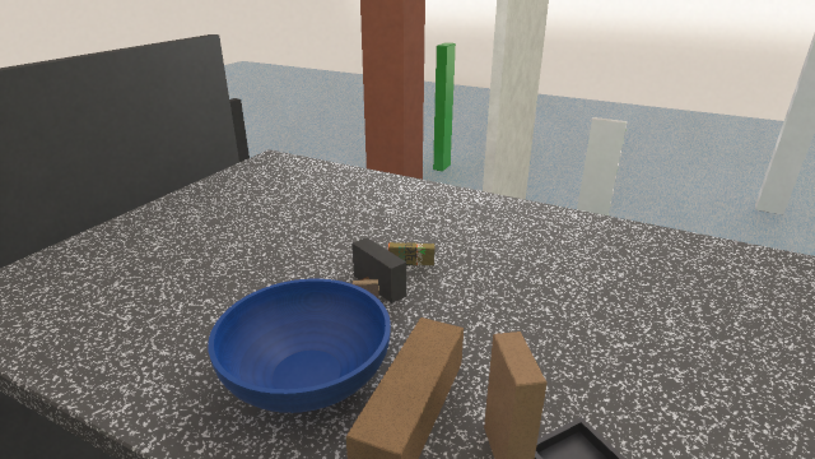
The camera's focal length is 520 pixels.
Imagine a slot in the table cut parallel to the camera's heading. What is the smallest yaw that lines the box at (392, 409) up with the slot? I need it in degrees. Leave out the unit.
22
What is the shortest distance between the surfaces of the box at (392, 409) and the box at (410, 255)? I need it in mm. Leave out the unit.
157
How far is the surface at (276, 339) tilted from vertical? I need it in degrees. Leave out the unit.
57
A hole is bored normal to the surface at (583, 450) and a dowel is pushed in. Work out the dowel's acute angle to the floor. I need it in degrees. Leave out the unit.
90
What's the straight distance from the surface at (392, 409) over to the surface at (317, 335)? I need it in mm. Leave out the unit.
149
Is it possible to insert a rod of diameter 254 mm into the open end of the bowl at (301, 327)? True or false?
False.
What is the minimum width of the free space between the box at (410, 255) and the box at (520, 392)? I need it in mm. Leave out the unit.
245
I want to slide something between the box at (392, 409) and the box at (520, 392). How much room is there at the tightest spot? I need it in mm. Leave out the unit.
38
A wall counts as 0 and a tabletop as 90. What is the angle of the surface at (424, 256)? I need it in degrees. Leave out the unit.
0
